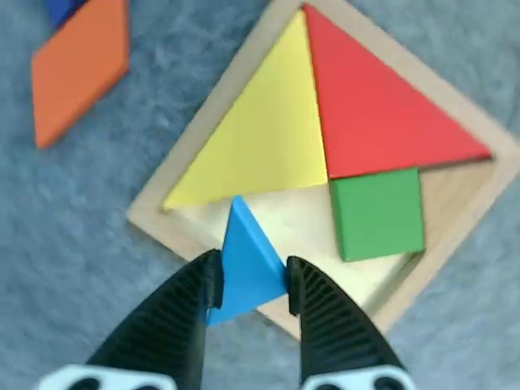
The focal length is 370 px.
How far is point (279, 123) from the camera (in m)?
0.14
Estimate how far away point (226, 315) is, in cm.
11.8
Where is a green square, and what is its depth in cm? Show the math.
Location: (375, 213)
Endpoints: (334, 221), (421, 209)
Size in the image = sqrt((421 - 334)^2 + (221 - 209)^2) = 88 px
True size ≈ 3.6 cm
Distance = focal length * true size / size in the image = 370 * 3.6 / 88 = 15.1 cm
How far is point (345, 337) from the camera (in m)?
0.09
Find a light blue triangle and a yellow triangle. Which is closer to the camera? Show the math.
Light blue triangle: at (245, 263), depth ≈ 11.4 cm
Yellow triangle: at (256, 138), depth ≈ 14.5 cm
Comparison: 11.4 < 14.5
Answer: light blue triangle
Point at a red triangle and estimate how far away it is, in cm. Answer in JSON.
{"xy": [374, 106], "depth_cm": 14.5}
